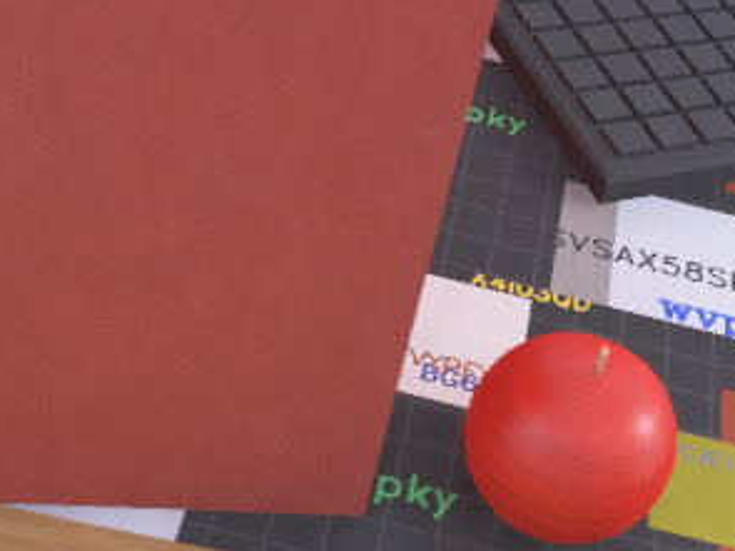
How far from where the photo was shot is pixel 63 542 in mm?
394

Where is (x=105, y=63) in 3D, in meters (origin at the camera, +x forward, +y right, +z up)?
(0.293, -0.053, 0.043)

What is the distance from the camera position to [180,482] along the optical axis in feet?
1.31

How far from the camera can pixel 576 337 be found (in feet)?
1.33

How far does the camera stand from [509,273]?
0.50 meters

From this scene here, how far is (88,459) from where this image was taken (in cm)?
38.8

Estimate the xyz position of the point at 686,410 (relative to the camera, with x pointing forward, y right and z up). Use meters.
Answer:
(0.464, 0.103, -0.044)

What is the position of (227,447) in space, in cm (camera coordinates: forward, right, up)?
(38.8, -3.8, -4.6)

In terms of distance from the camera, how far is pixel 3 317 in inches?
13.61

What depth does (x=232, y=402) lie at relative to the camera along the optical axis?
14.73 inches

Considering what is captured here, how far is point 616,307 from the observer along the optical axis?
492 mm

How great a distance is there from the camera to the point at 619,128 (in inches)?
21.00
